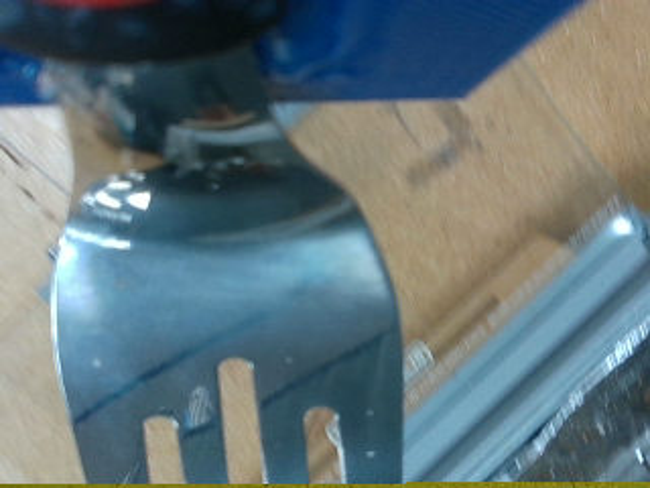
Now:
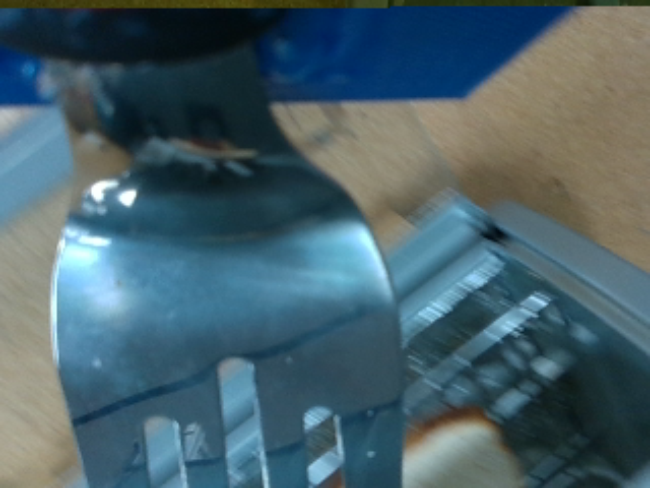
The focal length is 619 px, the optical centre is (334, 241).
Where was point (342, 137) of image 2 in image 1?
[468, 151]
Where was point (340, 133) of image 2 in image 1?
[465, 146]
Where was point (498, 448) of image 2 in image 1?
out of view
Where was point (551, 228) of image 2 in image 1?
out of view
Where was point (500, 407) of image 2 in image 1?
out of view
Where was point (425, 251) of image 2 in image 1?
[587, 275]
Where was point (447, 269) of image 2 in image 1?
[618, 296]
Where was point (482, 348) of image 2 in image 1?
out of view
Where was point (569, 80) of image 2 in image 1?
out of view
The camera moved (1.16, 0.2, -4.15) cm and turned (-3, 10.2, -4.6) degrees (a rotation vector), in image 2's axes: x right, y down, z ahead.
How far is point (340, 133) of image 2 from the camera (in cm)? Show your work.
Match in image 1: (465, 146)
Lens distortion: small
With the camera's turn undone = (465, 146) rotated by (3, -10.2, 4.6) degrees = (362, 121)
Disparity in x = 362 − 340 = 22 px
Pixels from centre = 362 − 334 = 28 px
Depth = (focal length × move right − pixels from centre × move ahead) / disparity = (619 × 1.16 − 28 × (-4.15)) / 22 = (718.04 − (-116.2)) / 22 = 834.24 / 22 = 37.9 cm
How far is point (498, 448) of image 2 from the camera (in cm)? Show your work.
Match in image 1: out of view, so can't triangulate
Depth by eye ≈ 30.6 cm
